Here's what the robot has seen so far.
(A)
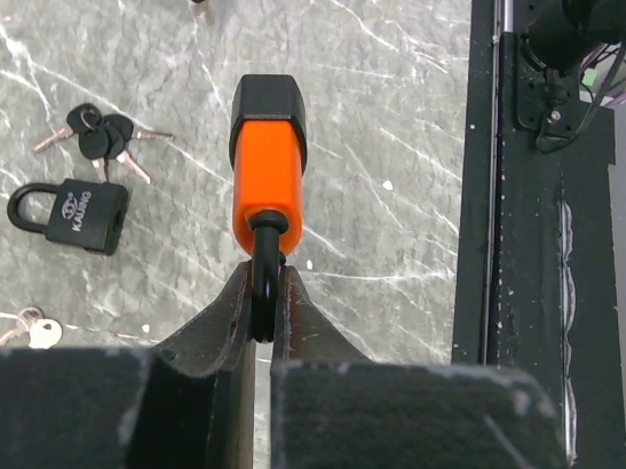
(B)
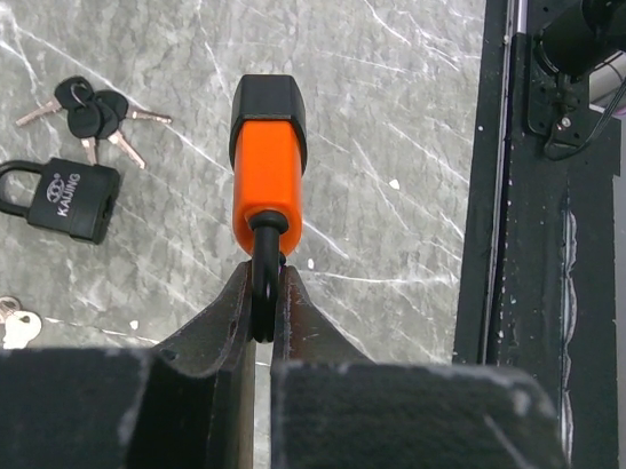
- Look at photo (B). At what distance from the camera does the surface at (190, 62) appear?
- 37.7cm.
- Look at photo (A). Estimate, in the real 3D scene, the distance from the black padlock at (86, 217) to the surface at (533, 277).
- 39.1cm.
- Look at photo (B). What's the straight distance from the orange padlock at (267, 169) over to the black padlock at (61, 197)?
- 24.9cm.
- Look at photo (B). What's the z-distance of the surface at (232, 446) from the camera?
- 6.4cm.
